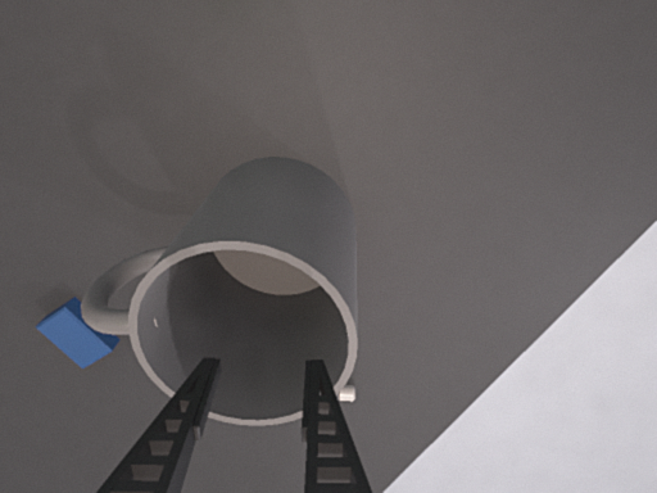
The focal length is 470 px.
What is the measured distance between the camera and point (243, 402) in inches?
7.44

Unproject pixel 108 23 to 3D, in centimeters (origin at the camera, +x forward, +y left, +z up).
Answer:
(20.5, 9.7, 9.8)

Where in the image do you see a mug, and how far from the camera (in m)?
[245, 292], 0.253 m

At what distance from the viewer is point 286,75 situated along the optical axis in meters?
0.21

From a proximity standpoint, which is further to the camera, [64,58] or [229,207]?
[64,58]

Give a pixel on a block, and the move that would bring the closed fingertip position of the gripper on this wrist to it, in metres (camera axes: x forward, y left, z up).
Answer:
[76, 334], offset (0.122, 0.125, -0.013)

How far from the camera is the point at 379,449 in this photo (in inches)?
12.56

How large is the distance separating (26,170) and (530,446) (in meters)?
1.48

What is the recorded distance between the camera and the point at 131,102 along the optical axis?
0.721 ft

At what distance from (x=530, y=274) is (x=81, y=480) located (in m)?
0.35

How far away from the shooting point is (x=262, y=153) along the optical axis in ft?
0.75

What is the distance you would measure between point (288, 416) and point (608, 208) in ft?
0.60

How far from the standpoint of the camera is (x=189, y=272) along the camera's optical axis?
0.22 meters

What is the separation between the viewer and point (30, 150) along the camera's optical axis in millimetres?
233

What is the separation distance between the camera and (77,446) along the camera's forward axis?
33.2 centimetres

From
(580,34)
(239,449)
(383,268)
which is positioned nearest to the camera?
(580,34)

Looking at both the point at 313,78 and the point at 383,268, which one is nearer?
the point at 313,78

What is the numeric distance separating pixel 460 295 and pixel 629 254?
3.311 feet

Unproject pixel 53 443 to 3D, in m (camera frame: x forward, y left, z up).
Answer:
(0.332, 0.196, -0.140)
